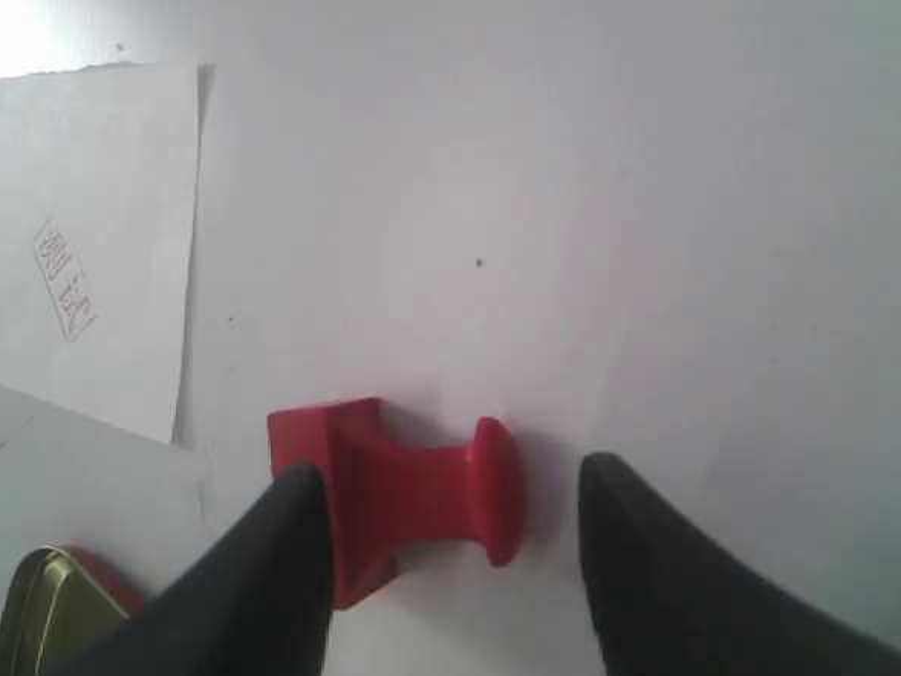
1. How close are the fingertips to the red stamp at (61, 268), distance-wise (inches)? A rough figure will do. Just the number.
7
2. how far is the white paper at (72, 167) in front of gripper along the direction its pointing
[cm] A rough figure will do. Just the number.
14
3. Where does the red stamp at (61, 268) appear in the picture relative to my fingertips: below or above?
above
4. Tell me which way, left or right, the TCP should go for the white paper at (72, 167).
left
